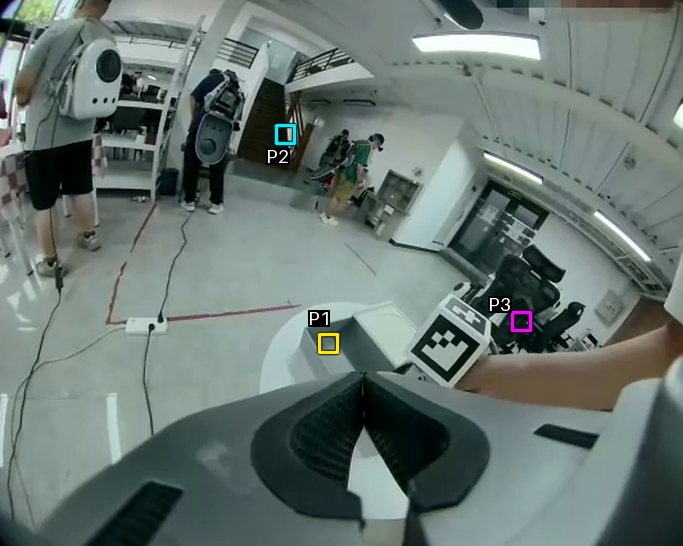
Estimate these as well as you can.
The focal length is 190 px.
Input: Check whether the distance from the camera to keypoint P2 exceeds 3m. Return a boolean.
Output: True
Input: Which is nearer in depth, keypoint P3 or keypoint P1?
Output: When keypoint P3 and keypoint P1 are compared by distance to the camera, the closer is keypoint P1.
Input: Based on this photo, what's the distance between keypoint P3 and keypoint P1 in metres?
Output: Keypoint P3 and keypoint P1 are 1.607m apart.
